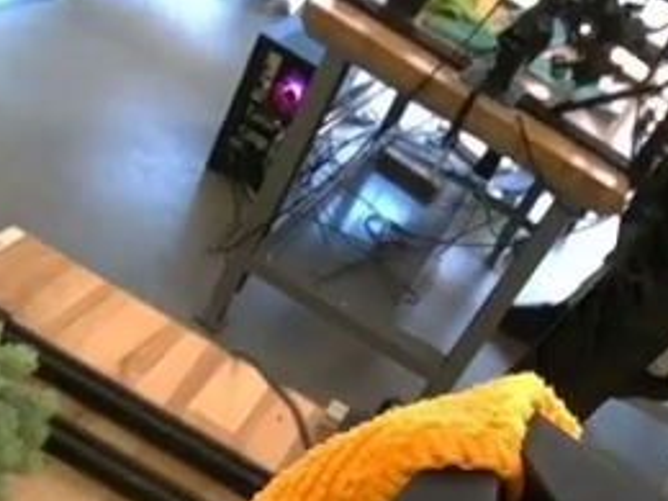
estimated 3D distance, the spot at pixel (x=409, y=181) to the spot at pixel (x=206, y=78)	4 ft
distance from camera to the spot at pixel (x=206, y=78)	11 ft
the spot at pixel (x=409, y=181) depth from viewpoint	9 ft
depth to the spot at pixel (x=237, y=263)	7 ft
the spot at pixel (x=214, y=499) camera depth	2 ft
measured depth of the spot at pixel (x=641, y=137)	6 ft
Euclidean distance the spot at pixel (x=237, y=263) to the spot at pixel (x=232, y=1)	9 ft
